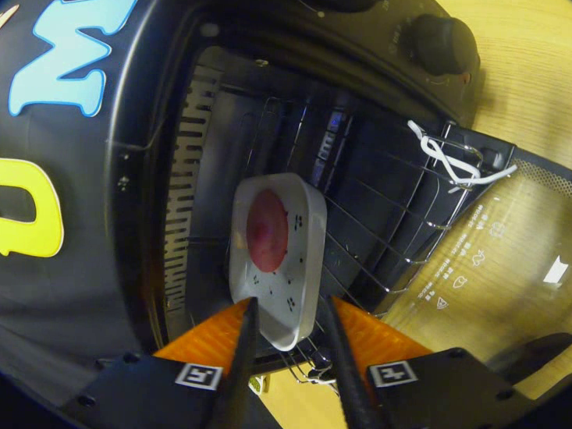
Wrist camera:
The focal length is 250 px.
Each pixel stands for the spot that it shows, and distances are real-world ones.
distance the spot at (267, 231) and the spot at (235, 364)
Roughly is fine. Reply in plain English.
Answer:
15 cm
distance camera the ridged orange wedge near (209, 337)
Roughly is fine. Reply in plain English.
Answer:
It's 10 cm away.
Is the spot at (231, 316) set back farther from the camera than the spot at (289, 258)? (yes/no)
Answer:
no
The spot at (496, 192) or the spot at (359, 342), which one's closer? Reply in plain English.
Answer:
It looks like the spot at (359, 342) is nearer.
Which one is more distant from the lens: the spot at (267, 231) or the spot at (235, 364)? Reply in plain English.
Answer:
The spot at (267, 231) is further.
Where along the depth axis is the spot at (422, 280), counting from the camera? Roughly is fine. Reply in plain English.
Answer:
16 cm from the camera.
For the log: distance between the spot at (359, 342) and the ridged orange wedge near (209, 337)? Roughly is fine. Reply in plain English.
Answer:
It's about 7 cm.
What distance separates the spot at (231, 316) from the spot at (496, 192)? Roughly is fine. Reply in plain English.
Answer:
Around 17 cm.
